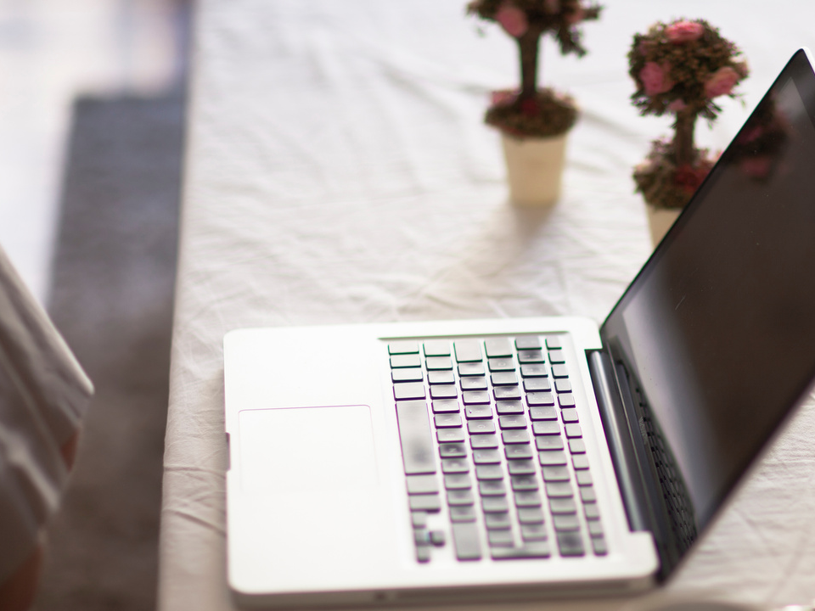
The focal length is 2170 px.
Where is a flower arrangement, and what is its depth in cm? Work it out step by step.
Location: (683, 93)
Edge pixels: (666, 208), (692, 20)
Apparent size = √((692 - 666)² + (208 - 20)²) = 190 px
Real size ≈ 12.0 cm
Depth = focal length · real size / apparent size = 2170 · 12.0 / 190 = 137.1 cm
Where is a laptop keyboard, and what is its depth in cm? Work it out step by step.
Location: (494, 450)
Edge pixels: (446, 341), (543, 558)
Apparent size = √((543 - 446)² + (558 - 341)²) = 238 px
Real size ≈ 13.1 cm
Depth = focal length · real size / apparent size = 2170 · 13.1 / 238 = 119.4 cm
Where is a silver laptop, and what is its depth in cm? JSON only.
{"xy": [556, 400], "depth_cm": 124.4}
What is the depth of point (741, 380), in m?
1.136
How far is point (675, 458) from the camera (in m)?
1.160
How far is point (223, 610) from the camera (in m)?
1.093
